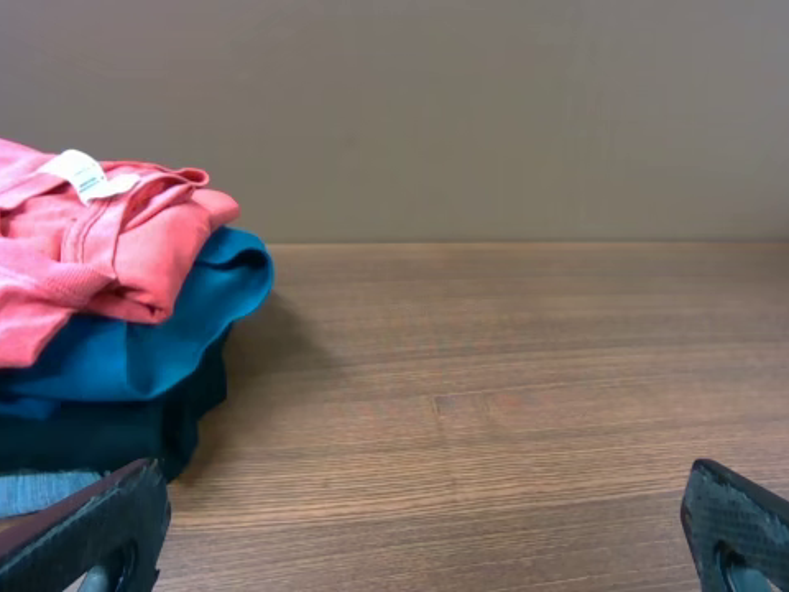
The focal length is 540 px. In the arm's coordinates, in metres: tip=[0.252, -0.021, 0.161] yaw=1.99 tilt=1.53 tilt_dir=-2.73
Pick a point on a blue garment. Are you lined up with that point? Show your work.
Blue garment: pixel (109, 360)
Where the gripper would land if lowered vertically: below the picture
Error right in the picture ≈ -0.154 m
Error up in the picture ≈ 0.148 m
Picture right, in the arm's axes = (cos(yaw), sin(yaw)) = (cos(1.99), sin(1.99)) = (-0.407, 0.913)
Picture up, in the arm's axes = (-sin(yaw), cos(yaw)) = (-0.913, -0.407)
Move = error right · picture right + error up · picture up = -0.154 · (-0.407, 0.913) + 0.148 · (-0.913, -0.407) = (-0.072, -0.201) m
Target = tip + move = (0.252, -0.021) + (-0.072, -0.201) = (0.180, -0.222) m
Length of the move = √((-0.072)² + (-0.201)²) = 0.214 m
Lined up (within 0.02 m)? 0.214 ≥ 0.02, so no
